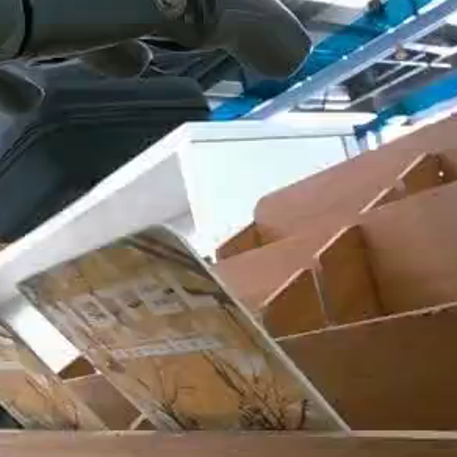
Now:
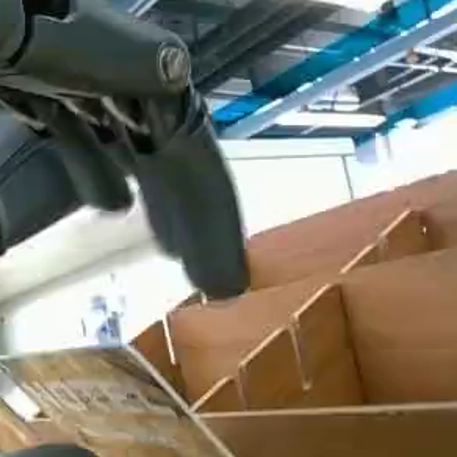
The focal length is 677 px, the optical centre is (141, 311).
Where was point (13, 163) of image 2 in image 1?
[12, 154]
